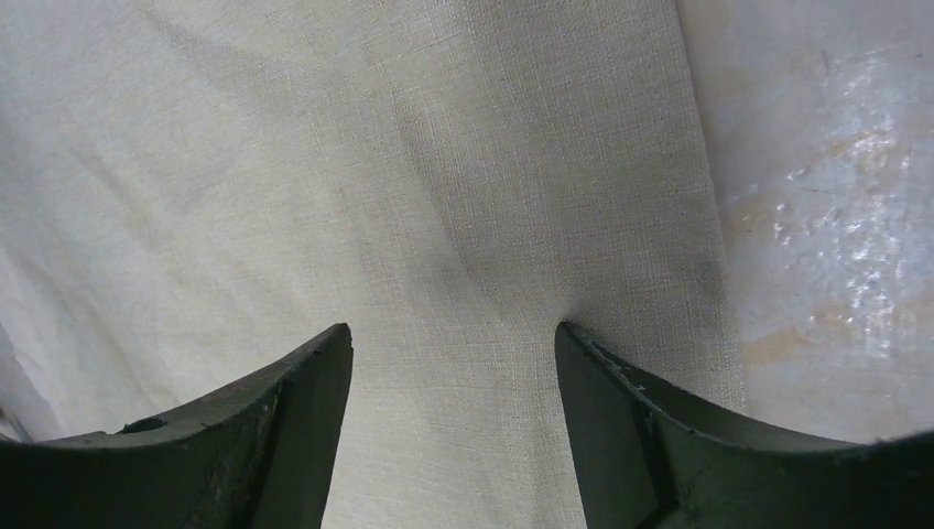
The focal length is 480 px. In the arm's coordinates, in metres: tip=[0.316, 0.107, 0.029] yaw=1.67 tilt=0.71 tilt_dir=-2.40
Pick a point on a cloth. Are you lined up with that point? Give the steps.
Cloth: at (410, 170)
Where the gripper would land if lowered vertically: (477, 315)
Offset right in the image ≈ -0.023 m
Offset up in the image ≈ 0.048 m
Image right, in the arm's axes = (cos(yaw), sin(yaw)) = (cos(1.67), sin(1.67)) = (-0.099, 0.995)
Image up, in the arm's axes = (-sin(yaw), cos(yaw)) = (-0.995, -0.099)
Move = offset right × image right + offset up × image up = -0.023 × (-0.099, 0.995) + 0.048 × (-0.995, -0.099) = (-0.045, -0.028) m
Goal = tip + move = (0.316, 0.107) + (-0.045, -0.028) = (0.271, 0.079) m
Distance to move = √((-0.045)² + (-0.028)²) = 0.053 m
Lined up (within 0.02 m)? 0.053 ≥ 0.02, so no
